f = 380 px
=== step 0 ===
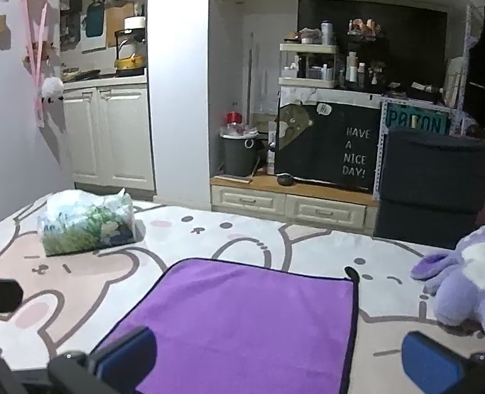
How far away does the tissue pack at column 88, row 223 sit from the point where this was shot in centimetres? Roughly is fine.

Roughly 63 centimetres.

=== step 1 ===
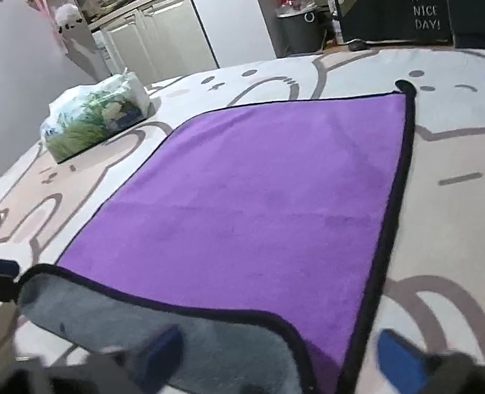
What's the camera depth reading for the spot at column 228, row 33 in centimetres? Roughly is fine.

That's 223 centimetres.

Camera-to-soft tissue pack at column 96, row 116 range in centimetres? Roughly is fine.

Roughly 56 centimetres from the viewpoint.

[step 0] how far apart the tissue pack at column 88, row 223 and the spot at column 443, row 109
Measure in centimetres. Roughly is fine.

Estimated: 190 centimetres.

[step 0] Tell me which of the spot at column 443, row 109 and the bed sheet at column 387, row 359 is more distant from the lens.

The spot at column 443, row 109 is deeper.

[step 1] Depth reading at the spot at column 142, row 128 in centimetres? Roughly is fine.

About 56 centimetres.

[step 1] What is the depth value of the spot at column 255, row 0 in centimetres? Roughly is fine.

It's 200 centimetres away.

